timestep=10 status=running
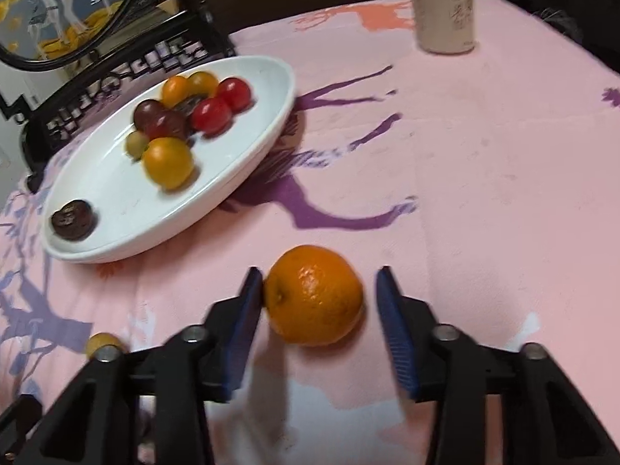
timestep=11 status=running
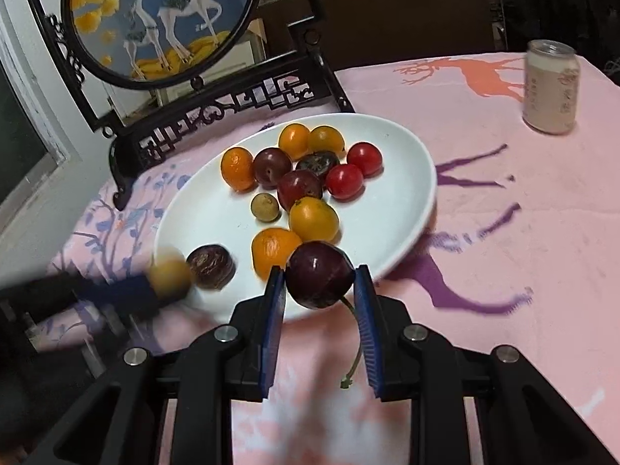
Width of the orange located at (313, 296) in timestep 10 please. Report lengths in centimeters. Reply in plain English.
In reality, the orange located at (313, 296) in timestep 10 is 3.9 cm wide.

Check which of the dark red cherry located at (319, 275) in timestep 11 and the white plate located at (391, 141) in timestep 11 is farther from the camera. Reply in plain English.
Of the pair the dark red cherry located at (319, 275) in timestep 11 and the white plate located at (391, 141) in timestep 11, the one farther out is the white plate.

